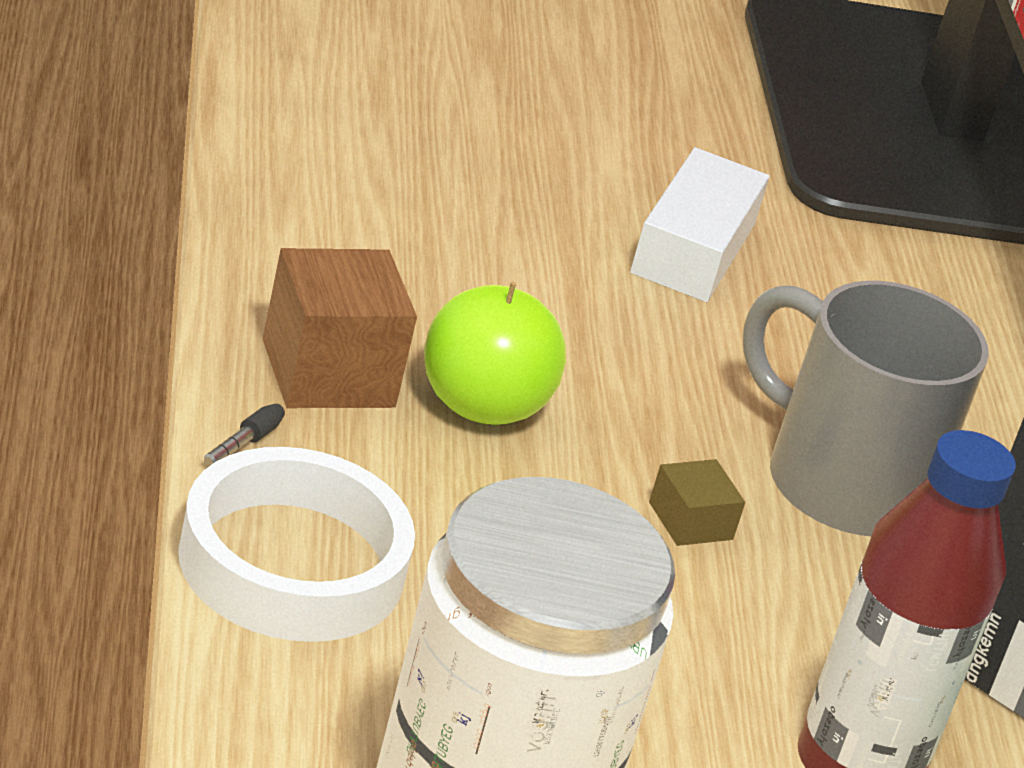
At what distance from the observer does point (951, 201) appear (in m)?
1.561

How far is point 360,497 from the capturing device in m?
1.252

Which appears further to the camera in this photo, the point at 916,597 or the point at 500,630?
the point at 916,597

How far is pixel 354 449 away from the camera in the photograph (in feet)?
4.284

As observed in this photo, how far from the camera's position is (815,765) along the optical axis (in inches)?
47.09

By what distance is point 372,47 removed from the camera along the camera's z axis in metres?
1.583

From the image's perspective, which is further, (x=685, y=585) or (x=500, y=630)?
(x=685, y=585)

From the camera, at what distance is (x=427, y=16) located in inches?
63.82

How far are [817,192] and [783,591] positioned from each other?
1.031 feet

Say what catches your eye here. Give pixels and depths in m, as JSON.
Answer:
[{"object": "bottle", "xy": [914, 615], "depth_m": 1.137}]

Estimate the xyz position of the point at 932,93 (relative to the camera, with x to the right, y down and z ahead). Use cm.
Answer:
(22.7, -15.7, 163.5)

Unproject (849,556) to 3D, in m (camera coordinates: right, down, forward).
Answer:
(0.147, 0.075, 1.319)

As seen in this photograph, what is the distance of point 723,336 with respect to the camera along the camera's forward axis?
56.51 inches

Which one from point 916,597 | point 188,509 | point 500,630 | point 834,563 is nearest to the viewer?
point 500,630

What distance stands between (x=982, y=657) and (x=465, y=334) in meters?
0.259

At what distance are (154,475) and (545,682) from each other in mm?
1585

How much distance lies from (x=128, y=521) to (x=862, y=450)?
1.328 meters

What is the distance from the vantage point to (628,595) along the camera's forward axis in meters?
1.056
